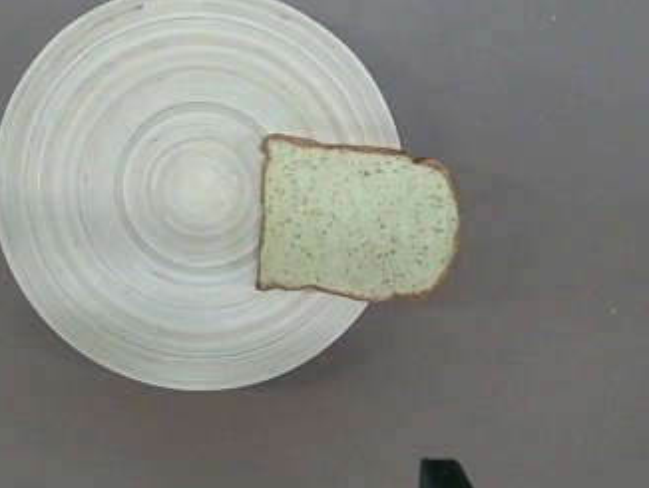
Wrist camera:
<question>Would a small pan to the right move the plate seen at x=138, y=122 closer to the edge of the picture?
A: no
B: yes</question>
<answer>B</answer>
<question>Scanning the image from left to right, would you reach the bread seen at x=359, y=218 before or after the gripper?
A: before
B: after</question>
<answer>B</answer>
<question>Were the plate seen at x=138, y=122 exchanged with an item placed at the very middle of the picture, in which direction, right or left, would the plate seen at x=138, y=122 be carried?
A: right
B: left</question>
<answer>A</answer>
